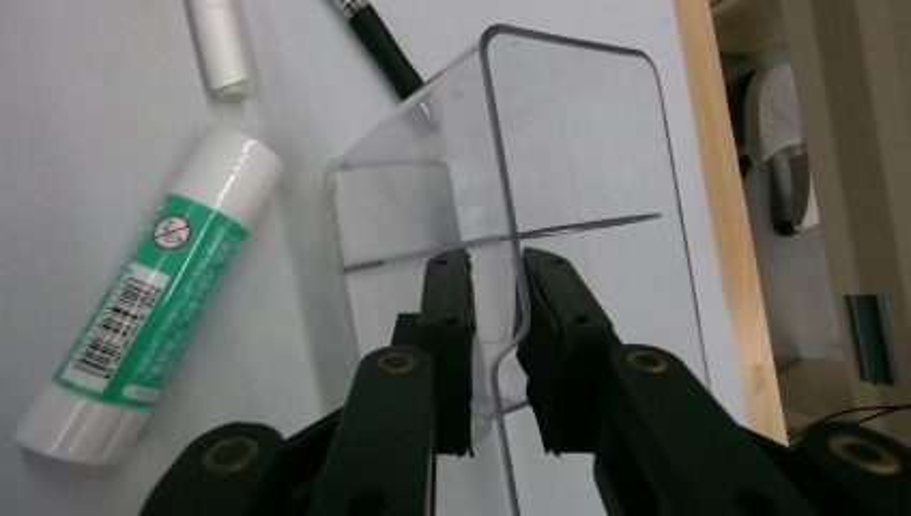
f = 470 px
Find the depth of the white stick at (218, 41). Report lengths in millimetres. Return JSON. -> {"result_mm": 155}
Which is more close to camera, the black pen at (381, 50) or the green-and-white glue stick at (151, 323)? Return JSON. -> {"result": "green-and-white glue stick"}
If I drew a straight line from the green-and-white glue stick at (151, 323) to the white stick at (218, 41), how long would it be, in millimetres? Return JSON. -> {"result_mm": 95}
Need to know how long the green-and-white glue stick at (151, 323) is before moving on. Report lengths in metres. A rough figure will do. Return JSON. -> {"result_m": 0.10}
